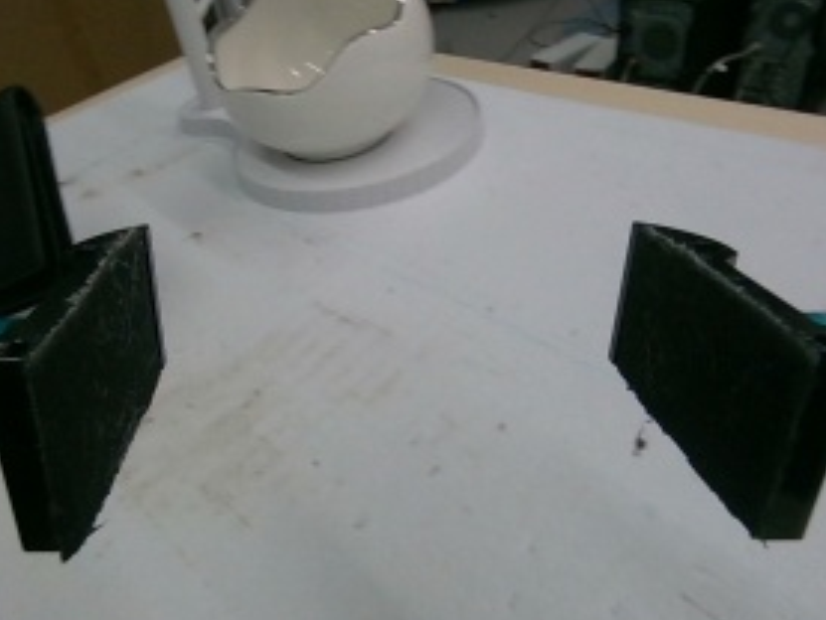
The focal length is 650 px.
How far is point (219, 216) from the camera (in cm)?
40.5
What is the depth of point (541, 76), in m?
0.522
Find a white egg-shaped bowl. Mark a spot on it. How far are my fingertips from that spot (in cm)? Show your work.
Where the fingertips would meet: at (387, 338), depth ≈ 11.2 cm
White egg-shaped bowl: at (299, 31), depth ≈ 43.4 cm
Ahead = object depth - fingertip depth = 43.4 - 11.2 = 32.2 cm
Right of the fingertips ≈ -3.3 cm
Down from the fingertips ≈ -18.7 cm
Distance = sqrt(ahead^2 + right^2 + down^2) = sqrt(32.2^2 + (-3.3)^2 + (-18.7)^2) = 37.4 cm
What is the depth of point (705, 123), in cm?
38.3
